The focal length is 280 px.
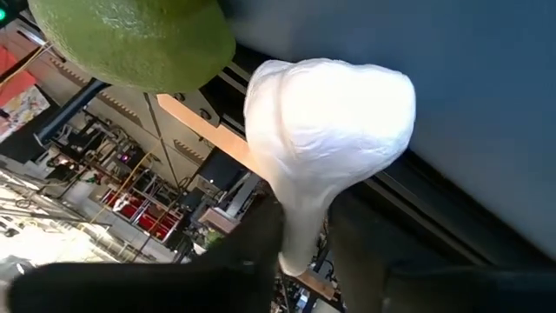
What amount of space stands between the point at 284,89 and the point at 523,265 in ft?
0.489

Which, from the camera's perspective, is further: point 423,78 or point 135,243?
point 135,243

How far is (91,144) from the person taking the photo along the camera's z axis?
4655 mm

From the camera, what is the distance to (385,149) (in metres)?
0.085

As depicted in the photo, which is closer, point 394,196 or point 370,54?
point 370,54

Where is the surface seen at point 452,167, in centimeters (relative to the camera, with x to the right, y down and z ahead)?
(7.3, 0.3, 11.8)

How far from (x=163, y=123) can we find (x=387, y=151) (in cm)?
357.7

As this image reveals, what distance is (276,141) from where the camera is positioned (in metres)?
0.086

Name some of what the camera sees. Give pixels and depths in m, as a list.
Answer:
- white garlic bulb [330, 113]: 0.080 m
- green lime [130, 39]: 0.081 m

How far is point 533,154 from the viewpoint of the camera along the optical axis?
91mm

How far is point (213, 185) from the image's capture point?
1981 millimetres

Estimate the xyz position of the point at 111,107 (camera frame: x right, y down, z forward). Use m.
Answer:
(-2.406, -0.746, 3.981)

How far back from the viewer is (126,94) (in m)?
3.222

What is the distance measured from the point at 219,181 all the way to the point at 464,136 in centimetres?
193.7

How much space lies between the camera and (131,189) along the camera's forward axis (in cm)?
480.8

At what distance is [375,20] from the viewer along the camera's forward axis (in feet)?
0.267

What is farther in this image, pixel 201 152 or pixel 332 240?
pixel 201 152

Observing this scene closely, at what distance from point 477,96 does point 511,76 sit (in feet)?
0.035
